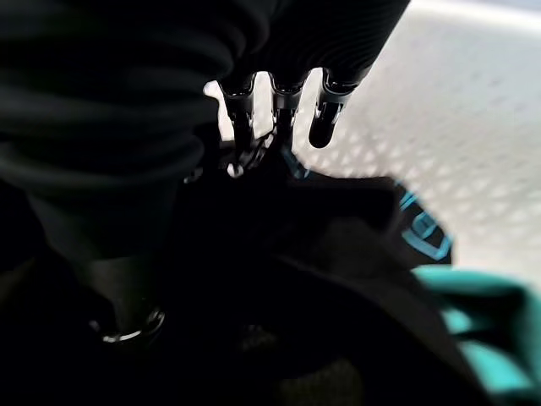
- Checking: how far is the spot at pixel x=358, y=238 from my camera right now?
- 0.141m.
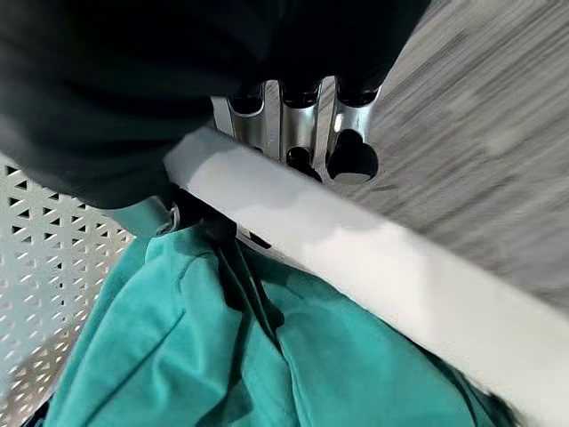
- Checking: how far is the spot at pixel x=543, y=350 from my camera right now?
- 0.060m.
